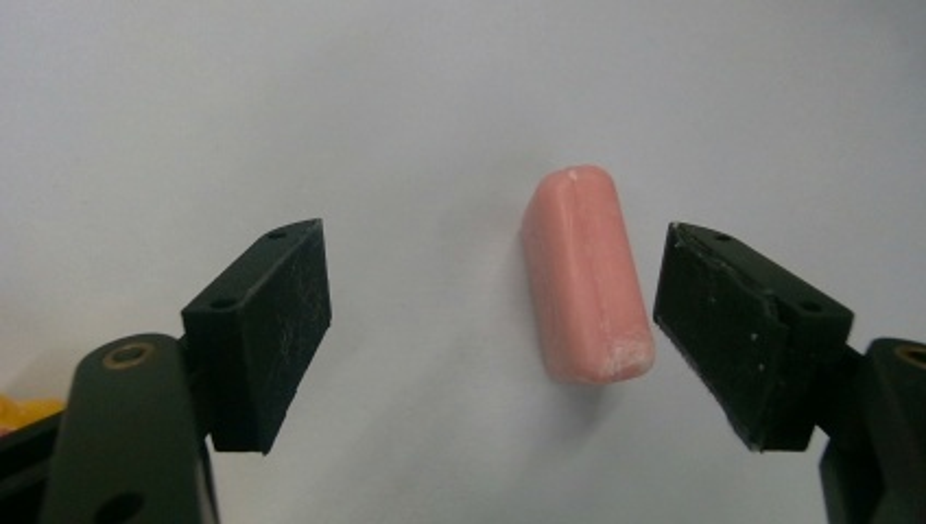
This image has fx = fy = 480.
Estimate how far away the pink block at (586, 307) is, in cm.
16.9
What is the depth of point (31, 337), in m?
0.20
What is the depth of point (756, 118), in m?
0.24
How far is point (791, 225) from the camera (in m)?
0.23
